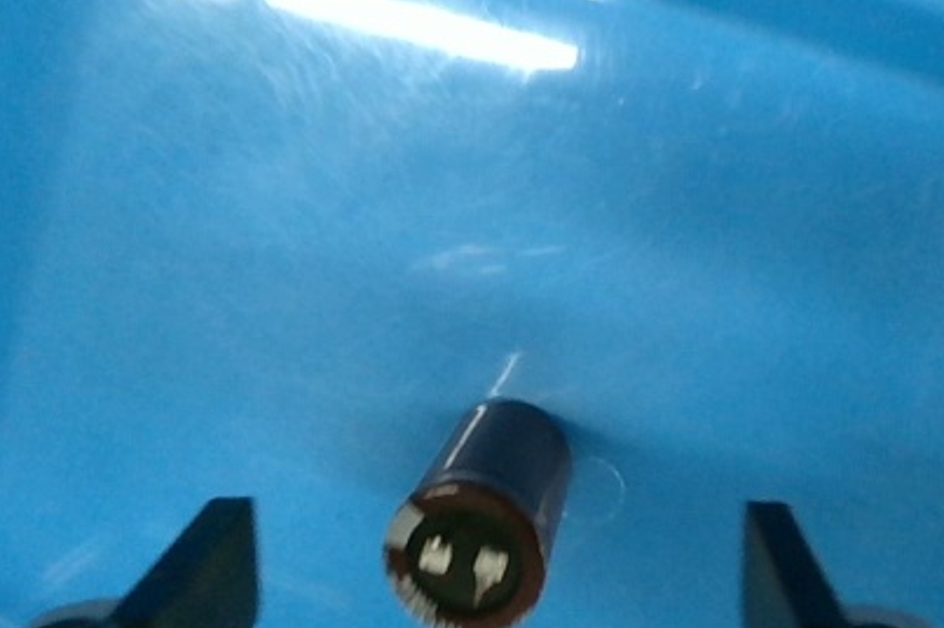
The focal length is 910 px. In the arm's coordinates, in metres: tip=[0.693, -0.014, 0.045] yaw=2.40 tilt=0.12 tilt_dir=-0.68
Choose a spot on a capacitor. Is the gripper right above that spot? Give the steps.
Capacitor: pixel (479, 514)
Where the gripper would land: (498, 559)
Error right in the picture: about -0.002 m
Error up in the picture: about 0.010 m
Picture right, in the arm's axes = (cos(yaw), sin(yaw)) = (cos(2.40), sin(2.40)) = (-0.737, 0.675)
Picture up, in the arm's axes = (-sin(yaw), cos(yaw)) = (-0.675, -0.737)
Move = error right * picture right + error up * picture up = -0.002 * (-0.737, 0.675) + 0.010 * (-0.675, -0.737) = (-0.005, -0.009) m
Target = tip + move = (0.693, -0.014) + (-0.005, -0.009) = (0.688, -0.023) m
Length of the move = sqrt((-0.005)^2 + (-0.009)^2) = 0.010 m
Lined up (within 0.02 m)? 0.010 < 0.02, so yes
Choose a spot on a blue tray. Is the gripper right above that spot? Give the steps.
Blue tray: pixel (268, 230)
Where the gripper would land: (498, 559)
Error right in the picture: about -0.061 m
Error up in the picture: about 0.056 m
Picture right, in the arm's axes = (cos(yaw), sin(yaw)) = (cos(2.40), sin(2.40)) = (-0.737, 0.675)
Picture up, in the arm's axes = (-sin(yaw), cos(yaw)) = (-0.675, -0.737)
Move = error right * picture right + error up * picture up = -0.061 * (-0.737, 0.675) + 0.056 * (-0.675, -0.737) = (0.007, -0.082) m
Target = tip + move = (0.693, -0.014) + (0.007, -0.082) = (0.700, -0.096) m
Length of the move = sqrt(0.007^2 + (-0.082)^2) = 0.082 m
Lined up (within 0.02 m)? 0.082 >= 0.02, so no
